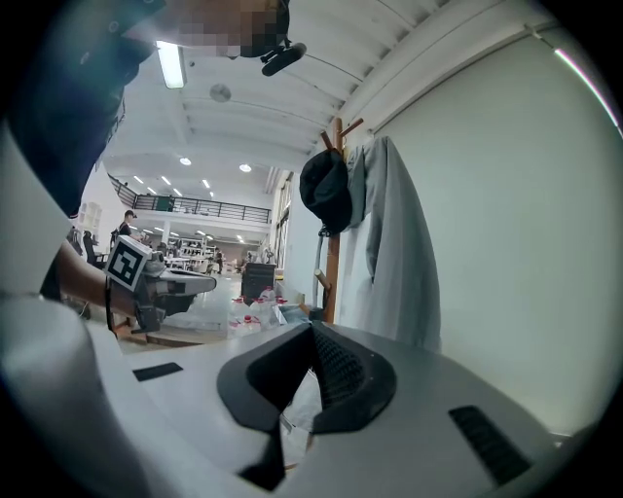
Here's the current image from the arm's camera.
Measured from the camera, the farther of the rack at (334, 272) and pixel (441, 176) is pixel (441, 176).
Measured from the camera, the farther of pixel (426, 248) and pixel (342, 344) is pixel (426, 248).
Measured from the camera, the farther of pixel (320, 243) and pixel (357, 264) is pixel (320, 243).
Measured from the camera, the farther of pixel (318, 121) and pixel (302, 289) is pixel (302, 289).
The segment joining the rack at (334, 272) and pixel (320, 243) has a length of 25.8 cm.
